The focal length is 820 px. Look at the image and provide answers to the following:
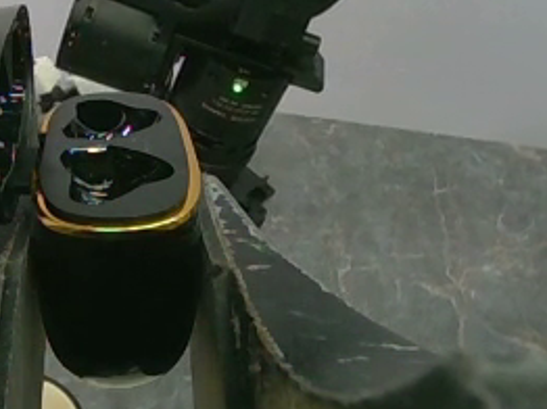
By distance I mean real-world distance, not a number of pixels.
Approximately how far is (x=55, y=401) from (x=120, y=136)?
26.6cm

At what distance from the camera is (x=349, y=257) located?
2.056 feet

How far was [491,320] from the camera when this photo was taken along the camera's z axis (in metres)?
0.571

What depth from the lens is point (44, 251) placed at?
11.7 cm

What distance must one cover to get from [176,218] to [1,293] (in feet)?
0.110

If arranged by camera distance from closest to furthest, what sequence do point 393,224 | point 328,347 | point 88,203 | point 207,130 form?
point 328,347 → point 88,203 → point 207,130 → point 393,224

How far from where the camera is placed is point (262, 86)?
419 millimetres

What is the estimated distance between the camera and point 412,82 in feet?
2.733

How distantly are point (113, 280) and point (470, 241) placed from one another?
554 mm

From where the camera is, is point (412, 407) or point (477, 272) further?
point (477, 272)

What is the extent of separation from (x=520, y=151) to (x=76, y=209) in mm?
705

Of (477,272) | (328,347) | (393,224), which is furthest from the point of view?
(393,224)

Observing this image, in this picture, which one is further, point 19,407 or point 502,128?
point 502,128

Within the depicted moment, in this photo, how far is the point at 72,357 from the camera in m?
0.125

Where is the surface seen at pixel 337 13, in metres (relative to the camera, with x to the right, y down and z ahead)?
(0.063, -0.190, 0.818)

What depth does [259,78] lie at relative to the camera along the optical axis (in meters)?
0.417

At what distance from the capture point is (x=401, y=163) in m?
0.752

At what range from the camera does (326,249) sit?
63.3cm

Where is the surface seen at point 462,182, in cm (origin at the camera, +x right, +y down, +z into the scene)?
(15.5, -2.1, 72.4)

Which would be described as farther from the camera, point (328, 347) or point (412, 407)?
point (328, 347)

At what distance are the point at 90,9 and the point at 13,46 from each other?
0.934 feet

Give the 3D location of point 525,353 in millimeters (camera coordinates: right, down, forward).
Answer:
(150, 88, 544)

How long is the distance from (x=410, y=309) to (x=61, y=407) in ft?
0.918
